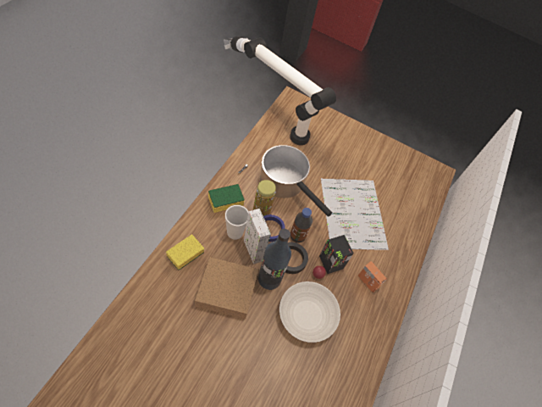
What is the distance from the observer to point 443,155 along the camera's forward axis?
2631 mm

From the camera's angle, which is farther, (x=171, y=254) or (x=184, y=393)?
(x=171, y=254)

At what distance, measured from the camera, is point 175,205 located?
7.180 ft

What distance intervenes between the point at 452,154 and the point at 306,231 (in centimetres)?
165.8

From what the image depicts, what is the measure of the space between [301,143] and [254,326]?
29.05 inches

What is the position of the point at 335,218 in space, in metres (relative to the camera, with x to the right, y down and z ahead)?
(0.233, 0.053, 1.537)

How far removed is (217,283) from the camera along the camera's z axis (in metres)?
1.297

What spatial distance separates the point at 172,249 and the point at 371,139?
92.8cm

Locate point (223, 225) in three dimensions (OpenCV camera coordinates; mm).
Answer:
(-158, 73, 1463)

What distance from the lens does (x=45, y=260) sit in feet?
6.408

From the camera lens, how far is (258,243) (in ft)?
4.196

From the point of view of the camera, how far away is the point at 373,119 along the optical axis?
2.714m

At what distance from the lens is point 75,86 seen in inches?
99.35

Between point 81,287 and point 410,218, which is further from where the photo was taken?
point 81,287

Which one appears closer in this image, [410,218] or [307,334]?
[307,334]

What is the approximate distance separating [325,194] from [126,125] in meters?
1.358

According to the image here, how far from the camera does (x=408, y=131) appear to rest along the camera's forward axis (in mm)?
2705

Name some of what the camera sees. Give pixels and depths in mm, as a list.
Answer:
- bowl [309, 311]: 1334 mm
- box [372, 276]: 1356 mm
- cup [236, 218]: 1430 mm
- bottle [275, 261]: 1198 mm
